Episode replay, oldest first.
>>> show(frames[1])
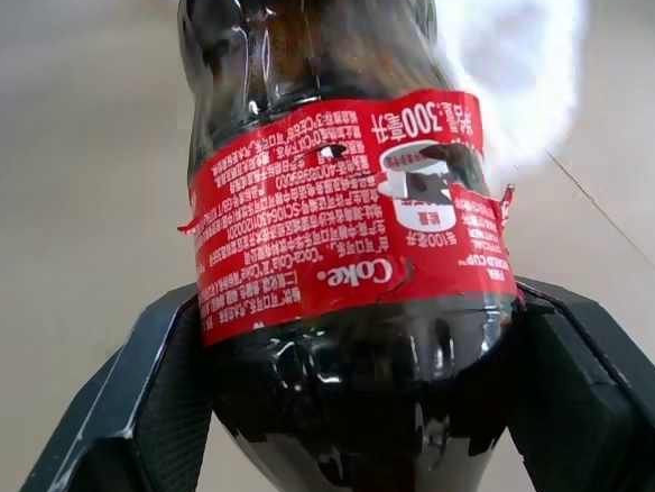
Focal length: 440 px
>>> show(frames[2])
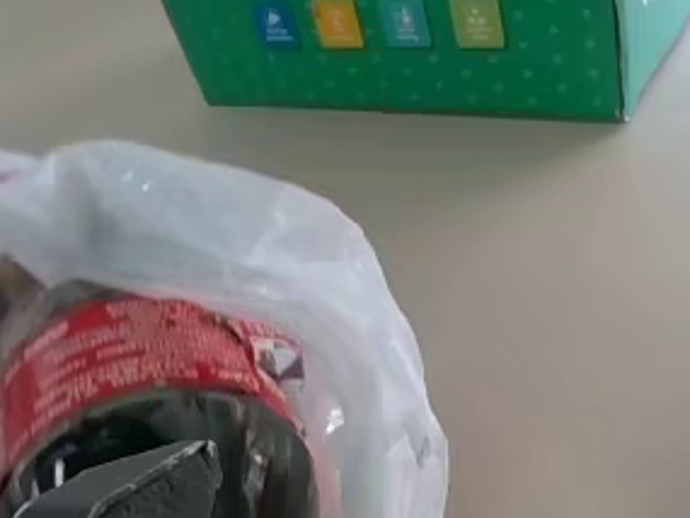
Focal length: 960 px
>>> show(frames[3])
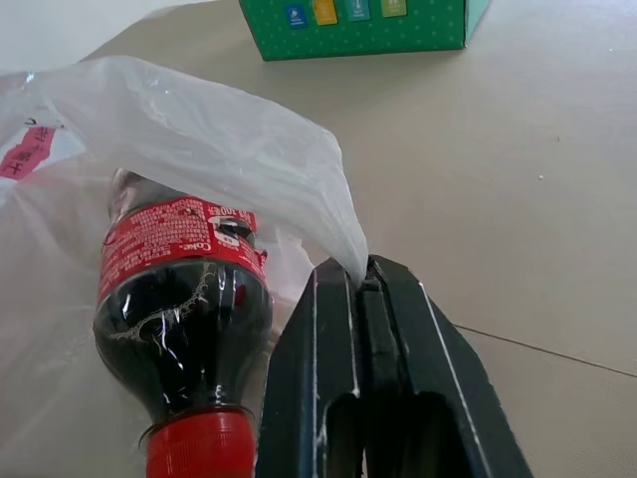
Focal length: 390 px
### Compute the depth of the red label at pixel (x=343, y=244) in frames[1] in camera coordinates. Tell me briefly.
Looks like 6.5 cm.

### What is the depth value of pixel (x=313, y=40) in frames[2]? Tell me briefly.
Maybe 40.2 cm.

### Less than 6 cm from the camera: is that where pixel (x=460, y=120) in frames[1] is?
no

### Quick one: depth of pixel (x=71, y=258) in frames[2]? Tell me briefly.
Roughly 20.0 cm from the viewpoint.

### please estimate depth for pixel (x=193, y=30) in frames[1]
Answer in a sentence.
Pixel (x=193, y=30) in frames[1] sits about 8.6 cm away.

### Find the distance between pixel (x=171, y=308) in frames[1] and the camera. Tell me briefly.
7.5 cm.

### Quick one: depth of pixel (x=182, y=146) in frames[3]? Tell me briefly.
Depth: 11.7 cm.

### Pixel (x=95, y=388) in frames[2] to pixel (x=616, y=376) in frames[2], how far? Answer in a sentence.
I get 13.9 cm.

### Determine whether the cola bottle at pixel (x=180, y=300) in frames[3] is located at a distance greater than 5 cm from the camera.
yes

